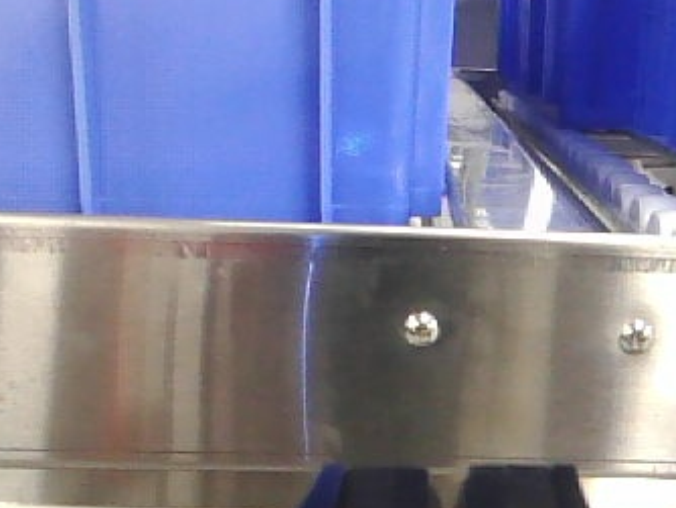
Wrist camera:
> how about the steel shelf rail at [454, 351], is it farther than 62cm from the camera
(Y/N)
N
> What depth would a depth sensor at the camera report for the point at [371, 239], in cm?
about 24.9cm
